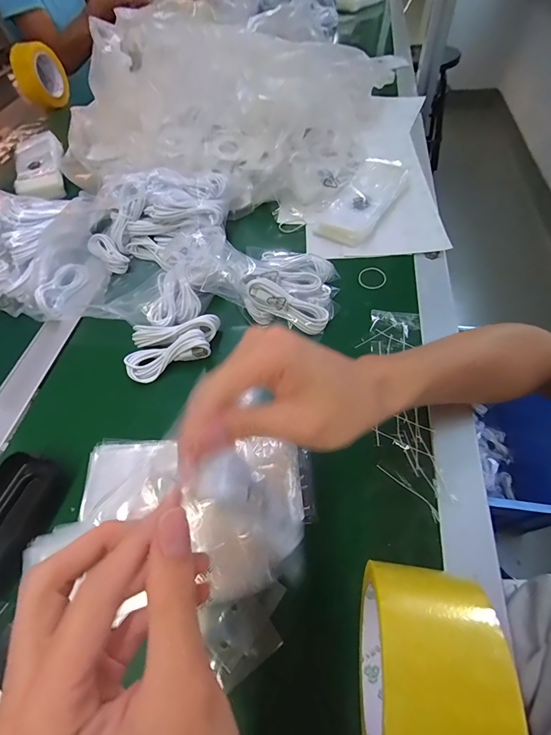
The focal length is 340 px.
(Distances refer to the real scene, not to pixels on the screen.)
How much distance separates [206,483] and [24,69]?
1042 millimetres

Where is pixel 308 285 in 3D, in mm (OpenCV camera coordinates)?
(38, -94, 394)

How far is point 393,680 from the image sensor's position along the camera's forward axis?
154 millimetres

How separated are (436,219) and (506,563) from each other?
895 millimetres

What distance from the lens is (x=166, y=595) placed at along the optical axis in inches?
4.99

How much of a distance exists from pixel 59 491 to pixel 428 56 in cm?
98.1

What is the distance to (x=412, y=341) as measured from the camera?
0.368m

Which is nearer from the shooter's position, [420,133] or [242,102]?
[242,102]

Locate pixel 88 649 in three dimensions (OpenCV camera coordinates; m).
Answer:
(-0.062, 0.094, 0.114)

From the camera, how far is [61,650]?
0.114 m

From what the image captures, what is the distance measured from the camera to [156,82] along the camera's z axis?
617mm

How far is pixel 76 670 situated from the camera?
110 millimetres

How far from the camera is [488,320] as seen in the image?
132.6 cm

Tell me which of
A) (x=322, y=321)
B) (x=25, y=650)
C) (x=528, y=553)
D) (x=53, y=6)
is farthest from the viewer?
(x=53, y=6)

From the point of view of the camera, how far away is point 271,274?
15.39 inches

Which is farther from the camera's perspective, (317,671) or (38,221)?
(38,221)

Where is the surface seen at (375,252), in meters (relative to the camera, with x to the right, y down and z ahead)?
(0.131, -0.151, 0.453)

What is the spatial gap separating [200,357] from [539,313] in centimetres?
137.8

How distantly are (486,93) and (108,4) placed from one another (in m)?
1.724

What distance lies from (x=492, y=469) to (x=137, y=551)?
3.546ft

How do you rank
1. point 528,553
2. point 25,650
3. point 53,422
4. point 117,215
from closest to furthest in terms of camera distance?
point 25,650 → point 53,422 → point 117,215 → point 528,553

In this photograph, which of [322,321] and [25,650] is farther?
[322,321]

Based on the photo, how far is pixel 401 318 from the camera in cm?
38.8
